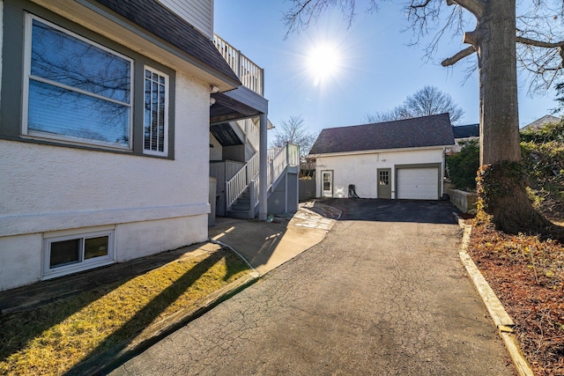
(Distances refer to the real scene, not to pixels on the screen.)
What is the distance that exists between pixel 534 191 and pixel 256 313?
35.1 feet

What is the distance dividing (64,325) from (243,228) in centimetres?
472

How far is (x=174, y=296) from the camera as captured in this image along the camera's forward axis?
3.21m

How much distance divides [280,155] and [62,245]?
7552 millimetres

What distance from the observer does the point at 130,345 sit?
2.34 meters

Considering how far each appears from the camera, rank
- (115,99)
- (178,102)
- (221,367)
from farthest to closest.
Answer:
(178,102) → (115,99) → (221,367)

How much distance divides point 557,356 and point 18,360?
4.38 m

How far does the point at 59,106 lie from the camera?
338cm

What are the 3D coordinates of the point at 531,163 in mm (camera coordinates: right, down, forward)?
(9333, -922, 9398)

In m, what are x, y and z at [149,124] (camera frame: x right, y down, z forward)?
(-2.39, -1.14, 4.54)

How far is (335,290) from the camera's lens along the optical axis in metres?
3.82

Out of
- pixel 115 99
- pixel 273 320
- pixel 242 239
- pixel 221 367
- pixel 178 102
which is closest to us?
pixel 221 367

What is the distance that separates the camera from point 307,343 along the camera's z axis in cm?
252

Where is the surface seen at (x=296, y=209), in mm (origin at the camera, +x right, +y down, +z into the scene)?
(647, 941, 11195)

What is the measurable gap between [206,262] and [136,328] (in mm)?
1765

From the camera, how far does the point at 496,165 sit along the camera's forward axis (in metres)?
6.66

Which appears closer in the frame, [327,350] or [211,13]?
[327,350]

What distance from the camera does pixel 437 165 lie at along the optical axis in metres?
15.3

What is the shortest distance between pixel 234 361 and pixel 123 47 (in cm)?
473

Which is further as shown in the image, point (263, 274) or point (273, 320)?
point (263, 274)

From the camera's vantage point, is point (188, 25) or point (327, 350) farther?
point (188, 25)

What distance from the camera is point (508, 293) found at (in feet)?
11.0

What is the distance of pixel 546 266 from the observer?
393 centimetres
